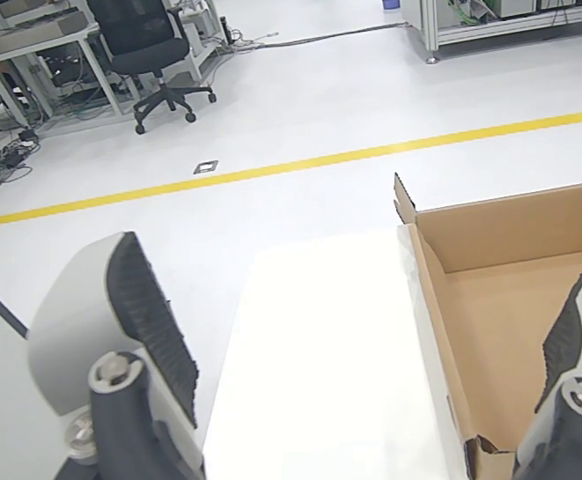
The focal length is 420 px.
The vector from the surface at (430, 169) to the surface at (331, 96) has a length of 1.19m.
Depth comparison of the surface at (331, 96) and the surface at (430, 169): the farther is the surface at (331, 96).
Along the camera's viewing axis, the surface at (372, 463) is 0.28m out.
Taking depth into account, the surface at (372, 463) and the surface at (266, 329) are 0.17m apart.
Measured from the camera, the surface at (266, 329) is 0.42m away.
